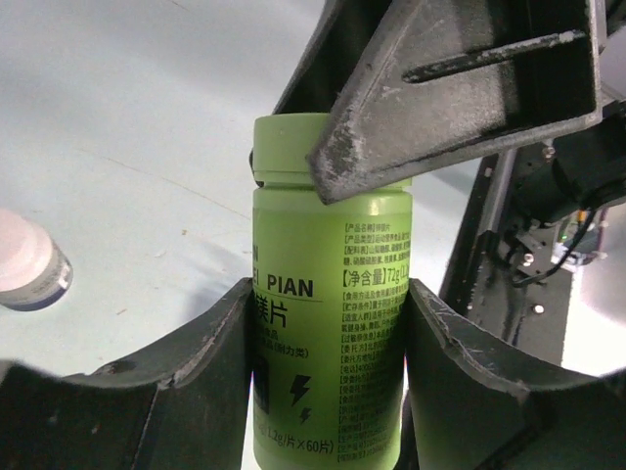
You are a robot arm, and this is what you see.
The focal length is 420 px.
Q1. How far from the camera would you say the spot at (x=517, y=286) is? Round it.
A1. About 43cm from the camera.

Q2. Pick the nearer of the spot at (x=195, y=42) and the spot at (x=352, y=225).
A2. The spot at (x=352, y=225) is nearer the lens.

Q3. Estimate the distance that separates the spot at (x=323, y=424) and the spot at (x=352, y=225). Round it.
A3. 6cm

